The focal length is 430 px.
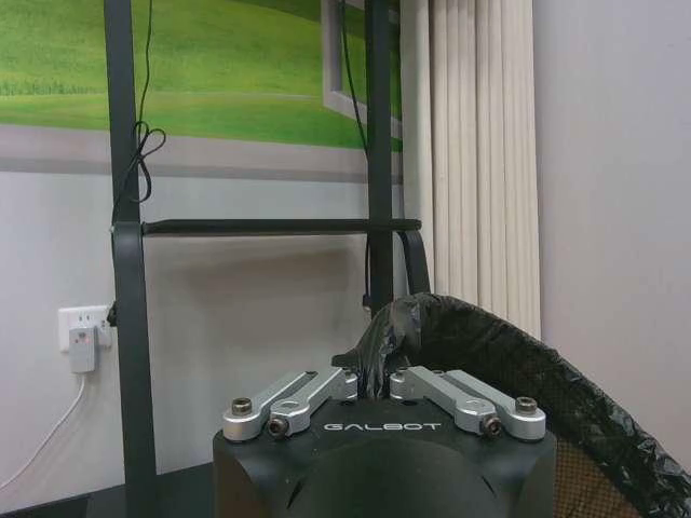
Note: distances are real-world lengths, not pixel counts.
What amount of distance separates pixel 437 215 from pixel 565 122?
1.409 ft

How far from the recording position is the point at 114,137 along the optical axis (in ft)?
2.367

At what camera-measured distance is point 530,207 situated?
3.672 feet

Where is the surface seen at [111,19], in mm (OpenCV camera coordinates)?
(-393, -413, 708)

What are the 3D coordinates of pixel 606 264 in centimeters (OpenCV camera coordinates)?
(62.2, -0.3, 101.4)

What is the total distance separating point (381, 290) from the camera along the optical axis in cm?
97.8

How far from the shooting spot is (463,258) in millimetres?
1035

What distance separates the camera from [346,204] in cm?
106.4

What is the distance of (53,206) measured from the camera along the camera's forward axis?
2.642 ft

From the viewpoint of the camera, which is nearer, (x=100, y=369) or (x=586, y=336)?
(x=100, y=369)

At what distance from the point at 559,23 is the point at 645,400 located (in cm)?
94.1

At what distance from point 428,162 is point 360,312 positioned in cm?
40.5

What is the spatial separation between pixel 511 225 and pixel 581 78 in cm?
39.1

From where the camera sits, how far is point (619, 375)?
39.43 inches

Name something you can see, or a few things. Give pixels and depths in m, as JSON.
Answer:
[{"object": "bin", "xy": [507, 363], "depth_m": 0.305}]

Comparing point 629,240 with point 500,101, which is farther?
point 500,101

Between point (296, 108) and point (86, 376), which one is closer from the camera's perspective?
point (86, 376)

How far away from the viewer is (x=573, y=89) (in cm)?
105.3
